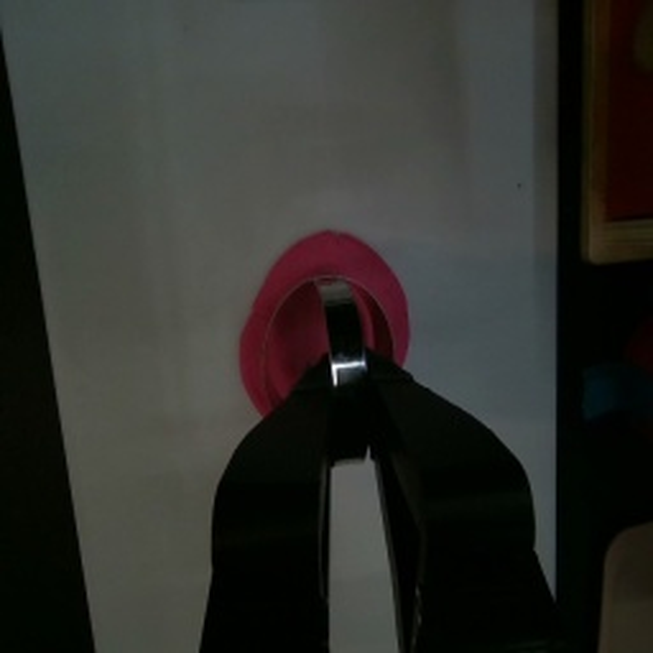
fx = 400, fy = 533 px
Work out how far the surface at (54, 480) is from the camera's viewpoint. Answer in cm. 20.2 cm.
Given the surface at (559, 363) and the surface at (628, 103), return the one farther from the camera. The surface at (559, 363).
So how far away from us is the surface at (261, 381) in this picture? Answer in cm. 20.4 cm.
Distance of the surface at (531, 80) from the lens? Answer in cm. 21.3 cm.
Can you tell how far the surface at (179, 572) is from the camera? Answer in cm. 21.9 cm.
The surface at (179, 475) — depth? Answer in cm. 21.2 cm.
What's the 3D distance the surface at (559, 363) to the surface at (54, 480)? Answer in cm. 28.4 cm.
